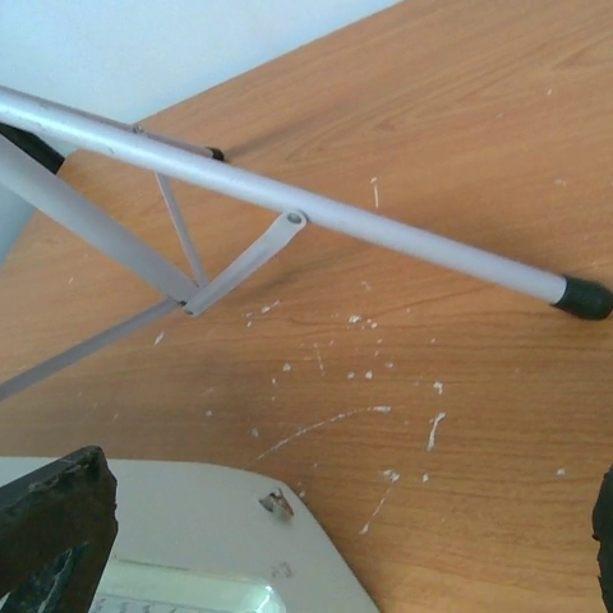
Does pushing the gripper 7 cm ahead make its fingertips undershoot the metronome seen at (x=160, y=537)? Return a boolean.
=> False
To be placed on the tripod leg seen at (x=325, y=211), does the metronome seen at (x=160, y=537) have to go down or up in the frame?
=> up
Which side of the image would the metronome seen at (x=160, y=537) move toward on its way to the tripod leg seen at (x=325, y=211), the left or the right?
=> right
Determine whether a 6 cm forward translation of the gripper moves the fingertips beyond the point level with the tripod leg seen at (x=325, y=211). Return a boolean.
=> False
